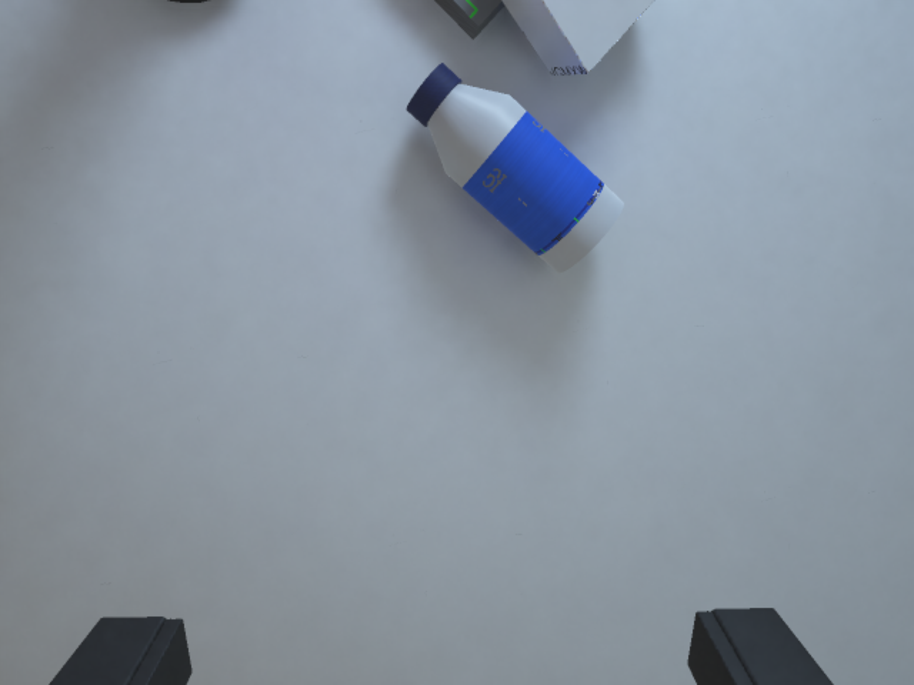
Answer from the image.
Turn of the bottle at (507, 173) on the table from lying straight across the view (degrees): 40 degrees
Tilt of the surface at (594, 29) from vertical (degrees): 68 degrees
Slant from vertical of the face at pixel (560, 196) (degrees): 86 degrees
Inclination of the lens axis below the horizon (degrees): 80 degrees
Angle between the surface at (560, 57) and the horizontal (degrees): 90 degrees
